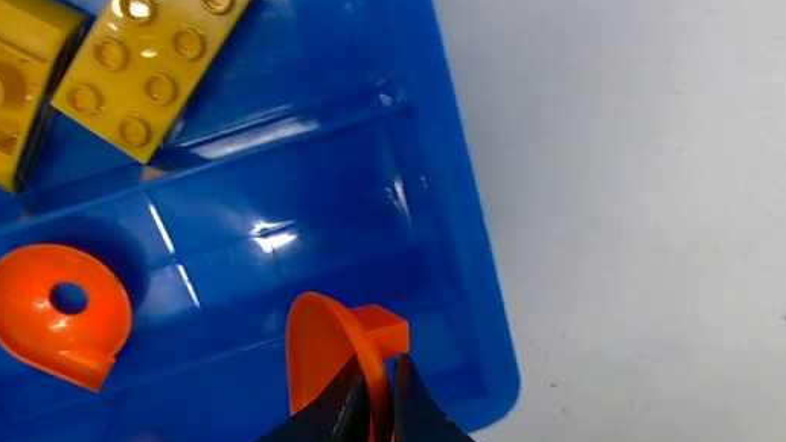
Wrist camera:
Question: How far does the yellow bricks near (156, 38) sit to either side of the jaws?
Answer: 69 mm to the left.

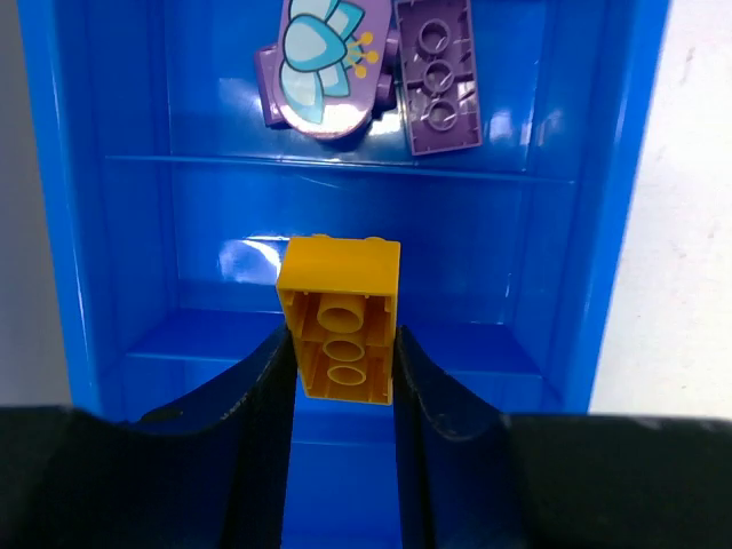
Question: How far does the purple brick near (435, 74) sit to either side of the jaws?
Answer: 36 mm to the right.

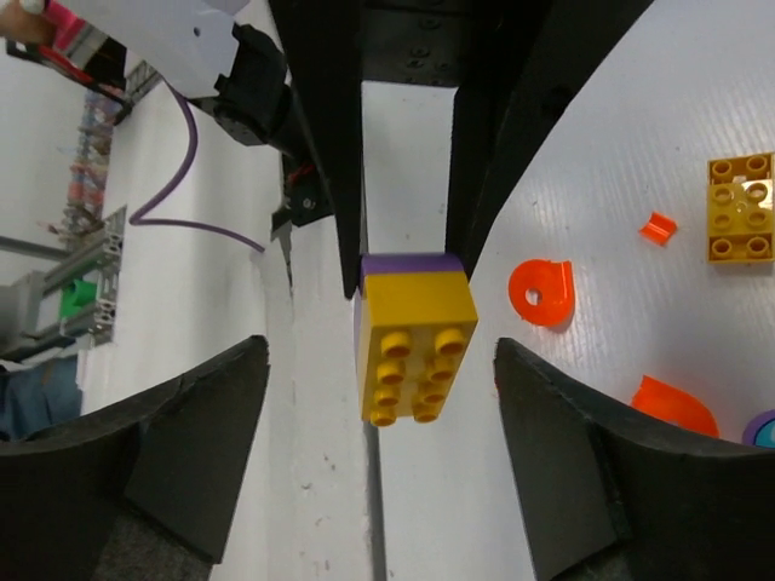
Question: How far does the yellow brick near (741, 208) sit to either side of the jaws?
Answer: 198 mm to the right.

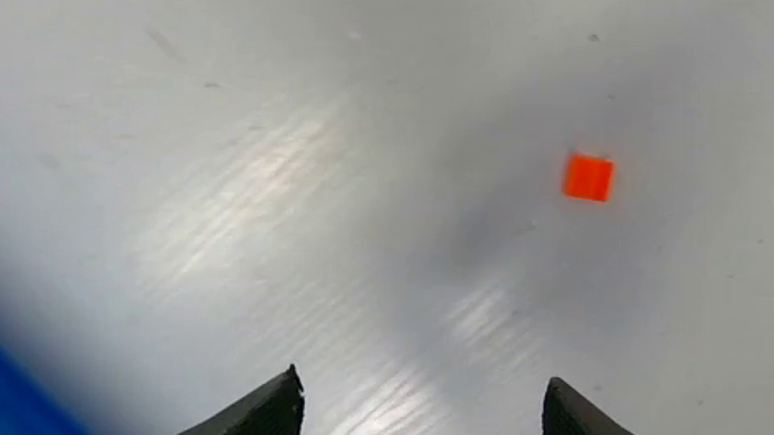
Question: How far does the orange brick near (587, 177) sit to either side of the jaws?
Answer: 61 mm to the right.

